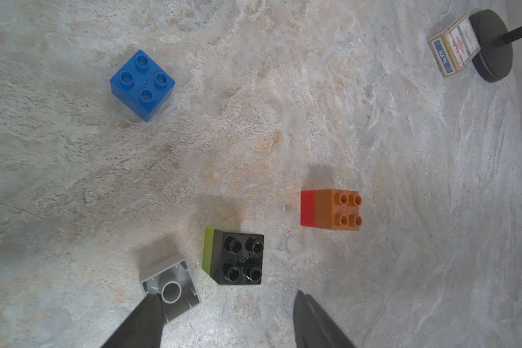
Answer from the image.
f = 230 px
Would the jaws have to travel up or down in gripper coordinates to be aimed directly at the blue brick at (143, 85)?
up
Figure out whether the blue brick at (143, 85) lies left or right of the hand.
left
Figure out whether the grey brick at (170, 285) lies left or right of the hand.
left
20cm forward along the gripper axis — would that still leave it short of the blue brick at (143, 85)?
no
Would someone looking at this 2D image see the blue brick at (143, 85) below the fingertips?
no
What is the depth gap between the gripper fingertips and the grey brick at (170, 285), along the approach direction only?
4.3cm
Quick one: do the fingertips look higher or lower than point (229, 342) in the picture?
higher
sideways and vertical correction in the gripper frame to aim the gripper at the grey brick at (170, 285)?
left by 3.8cm, then down by 4.4cm
